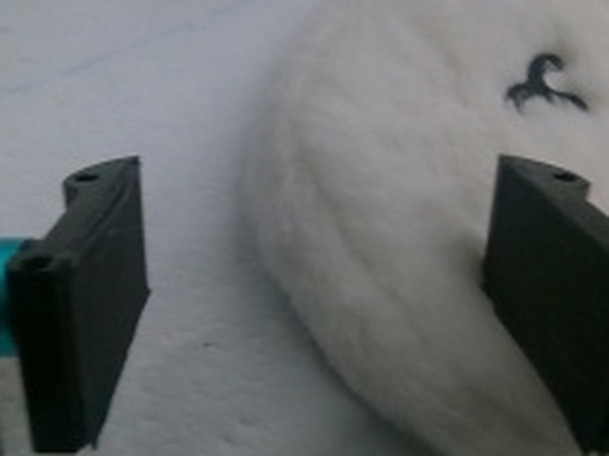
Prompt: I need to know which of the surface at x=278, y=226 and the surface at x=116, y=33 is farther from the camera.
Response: surface at x=116, y=33

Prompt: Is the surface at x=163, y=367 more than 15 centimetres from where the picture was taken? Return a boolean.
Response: false

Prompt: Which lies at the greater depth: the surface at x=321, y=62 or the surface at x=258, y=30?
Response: surface at x=258, y=30

